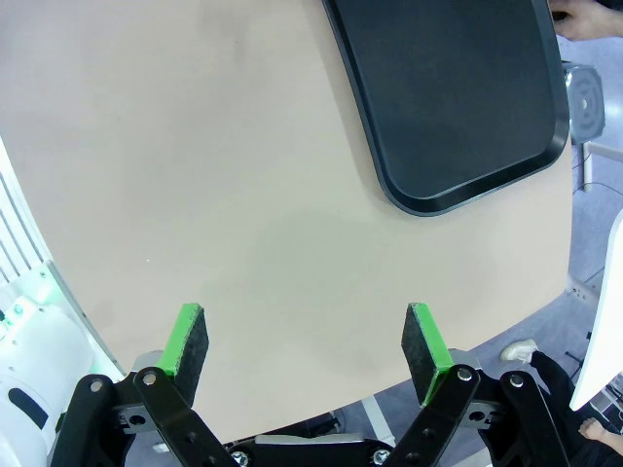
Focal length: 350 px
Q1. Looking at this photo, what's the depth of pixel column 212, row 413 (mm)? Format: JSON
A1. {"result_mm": 384}

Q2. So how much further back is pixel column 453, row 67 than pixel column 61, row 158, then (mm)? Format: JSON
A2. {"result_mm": 40}

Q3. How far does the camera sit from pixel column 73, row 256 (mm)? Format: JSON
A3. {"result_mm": 281}

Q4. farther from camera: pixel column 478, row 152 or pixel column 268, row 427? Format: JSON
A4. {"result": "pixel column 268, row 427"}

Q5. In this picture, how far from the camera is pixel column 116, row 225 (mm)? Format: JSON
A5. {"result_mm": 281}

